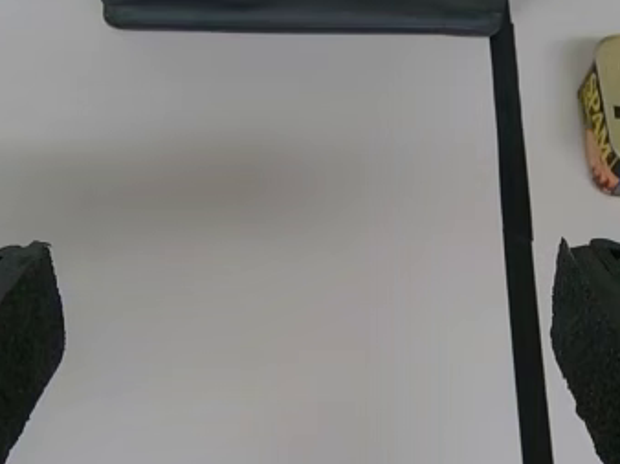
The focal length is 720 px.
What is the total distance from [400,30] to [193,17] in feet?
0.508

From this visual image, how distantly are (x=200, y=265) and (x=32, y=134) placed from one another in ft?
0.530

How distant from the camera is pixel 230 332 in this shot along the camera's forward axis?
17.84 inches

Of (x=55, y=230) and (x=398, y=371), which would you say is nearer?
(x=398, y=371)

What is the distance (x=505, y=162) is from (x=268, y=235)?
17.1 cm

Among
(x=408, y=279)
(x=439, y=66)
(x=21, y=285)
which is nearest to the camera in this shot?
(x=21, y=285)

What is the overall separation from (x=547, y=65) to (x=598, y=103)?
7.4cm

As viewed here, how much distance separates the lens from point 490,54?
0.530 metres

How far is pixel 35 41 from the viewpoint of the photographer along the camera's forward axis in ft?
1.816

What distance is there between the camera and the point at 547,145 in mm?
495

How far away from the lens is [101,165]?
506 millimetres

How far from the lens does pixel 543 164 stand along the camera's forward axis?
49.0cm

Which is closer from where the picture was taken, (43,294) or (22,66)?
(43,294)

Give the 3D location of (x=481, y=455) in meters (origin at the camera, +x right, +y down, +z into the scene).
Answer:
(0.100, 0.130, 0.415)

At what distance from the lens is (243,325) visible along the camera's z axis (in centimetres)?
45.5

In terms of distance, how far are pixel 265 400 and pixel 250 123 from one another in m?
0.195

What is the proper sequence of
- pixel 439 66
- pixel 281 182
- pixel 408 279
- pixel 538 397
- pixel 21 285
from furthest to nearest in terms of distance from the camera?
pixel 439 66 > pixel 281 182 > pixel 408 279 > pixel 538 397 > pixel 21 285

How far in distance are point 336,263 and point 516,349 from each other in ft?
0.411

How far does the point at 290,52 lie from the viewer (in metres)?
0.538

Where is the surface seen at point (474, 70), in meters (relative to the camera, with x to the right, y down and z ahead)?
(0.122, -0.120, 0.524)

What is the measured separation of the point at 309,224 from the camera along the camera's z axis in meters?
0.480

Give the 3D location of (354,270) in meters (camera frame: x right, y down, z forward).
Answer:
(0.030, 0.025, 0.466)
